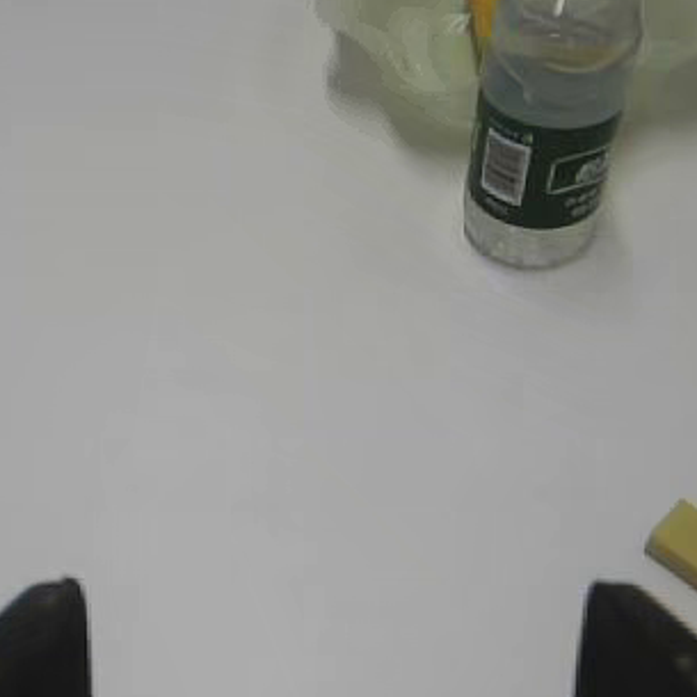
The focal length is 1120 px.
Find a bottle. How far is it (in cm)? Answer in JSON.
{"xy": [565, 23], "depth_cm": 40.8}
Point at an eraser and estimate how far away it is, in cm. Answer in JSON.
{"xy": [693, 545], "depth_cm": 38.2}
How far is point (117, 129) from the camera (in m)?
0.559
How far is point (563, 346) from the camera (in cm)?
45.7
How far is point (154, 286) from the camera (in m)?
0.484
